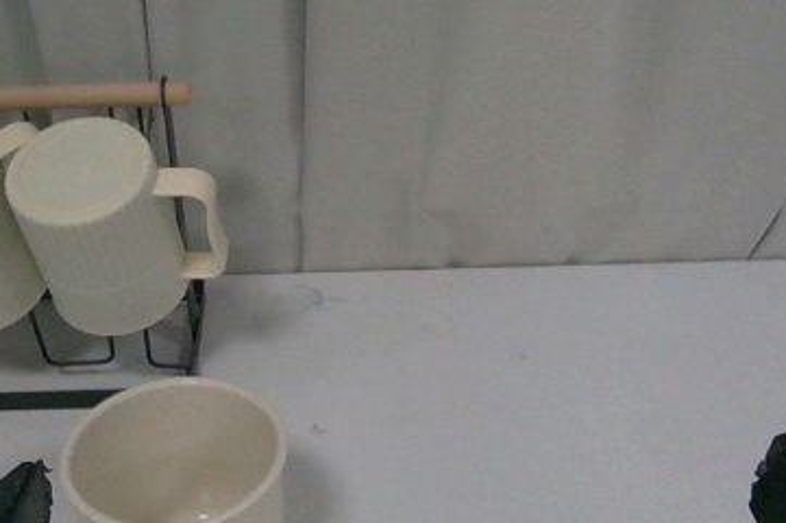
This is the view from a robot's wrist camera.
Give the lateral move that would center the gripper on the cup seen at (x=173, y=467).
A. 0.069 meters to the right
B. 0.069 meters to the left
B
What is the remaining forward travel for the fingers to reach the cup seen at (x=173, y=467)?
A. 0.130 meters
B. 0.242 meters
B
How far do you have to raise or lower the gripper, in its own frame, to point straight at the cup seen at (x=173, y=467)?
A. 0.224 meters up
B. 0.224 meters down
B
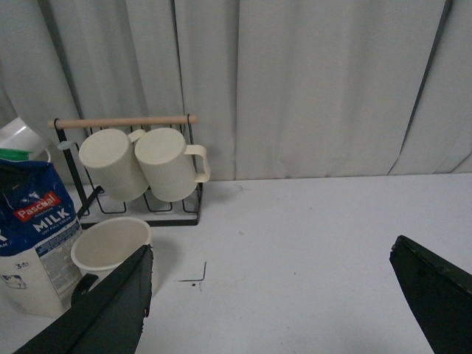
Give the lateral move that would center the gripper on the cup seen at (x=105, y=153).
A. 0.194 meters to the left
B. 0.194 meters to the right
A
What is the remaining forward travel for the fingers to reach the cup seen at (x=105, y=153)?
A. 0.125 meters
B. 0.081 meters
C. 0.301 meters
D. 0.194 meters
C
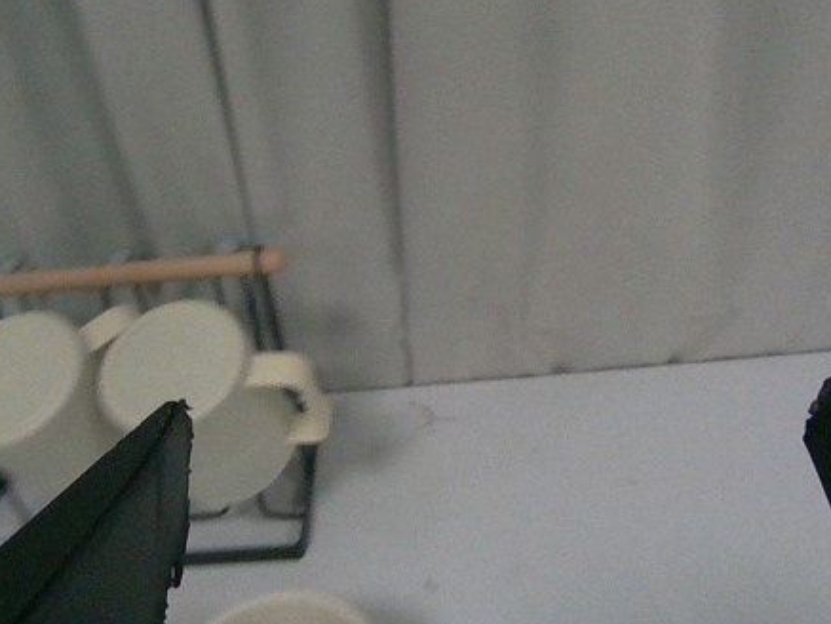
Give the lateral move that would center the gripper on the cup seen at (x=185, y=351).
A. 0.118 meters to the left
B. 0.118 meters to the right
A
What is the remaining forward travel for the fingers to reach the cup seen at (x=185, y=351)?
A. 0.217 meters
B. 0.364 meters
C. 0.611 meters
A
